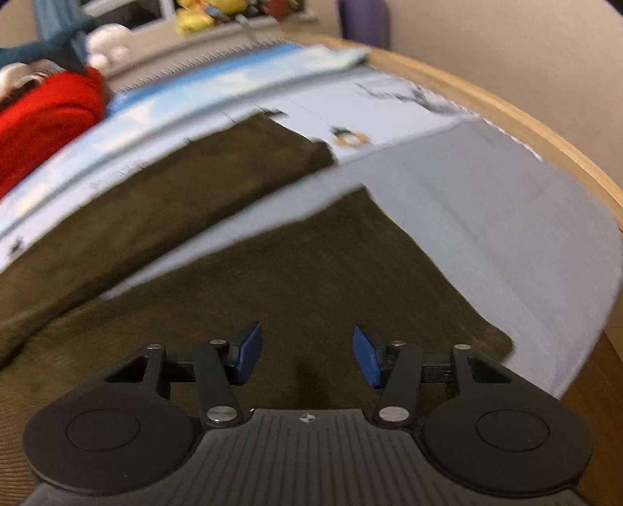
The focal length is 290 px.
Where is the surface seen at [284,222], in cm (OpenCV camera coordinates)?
(-2.9, -4.2, 29.7)

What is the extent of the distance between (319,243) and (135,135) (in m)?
0.55

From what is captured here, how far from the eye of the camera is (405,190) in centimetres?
33.1

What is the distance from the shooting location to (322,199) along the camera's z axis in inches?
12.89

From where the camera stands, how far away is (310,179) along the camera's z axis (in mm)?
354

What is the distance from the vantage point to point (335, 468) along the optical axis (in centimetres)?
4.2

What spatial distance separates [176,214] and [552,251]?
1.501ft

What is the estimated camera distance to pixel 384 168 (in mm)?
360

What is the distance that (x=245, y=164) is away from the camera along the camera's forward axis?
385 mm

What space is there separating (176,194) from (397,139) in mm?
334

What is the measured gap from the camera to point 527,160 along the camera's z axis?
1.199 ft

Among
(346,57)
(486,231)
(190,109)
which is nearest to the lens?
(486,231)

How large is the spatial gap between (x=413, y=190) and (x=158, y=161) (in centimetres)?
40.8

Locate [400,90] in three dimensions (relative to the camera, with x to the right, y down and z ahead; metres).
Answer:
(0.195, -0.383, 0.543)

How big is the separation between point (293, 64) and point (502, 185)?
0.68 m

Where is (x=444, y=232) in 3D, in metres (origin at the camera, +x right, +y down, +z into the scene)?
(0.140, -0.032, 0.285)

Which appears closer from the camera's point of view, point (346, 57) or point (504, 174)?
point (504, 174)

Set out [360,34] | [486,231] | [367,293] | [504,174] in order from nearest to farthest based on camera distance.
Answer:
[367,293] → [486,231] → [504,174] → [360,34]

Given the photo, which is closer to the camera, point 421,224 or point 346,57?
point 421,224

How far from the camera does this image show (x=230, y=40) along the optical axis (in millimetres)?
988

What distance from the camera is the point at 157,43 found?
34.55 inches

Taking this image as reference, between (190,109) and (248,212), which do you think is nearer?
(248,212)

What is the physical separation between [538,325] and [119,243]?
1.552 ft
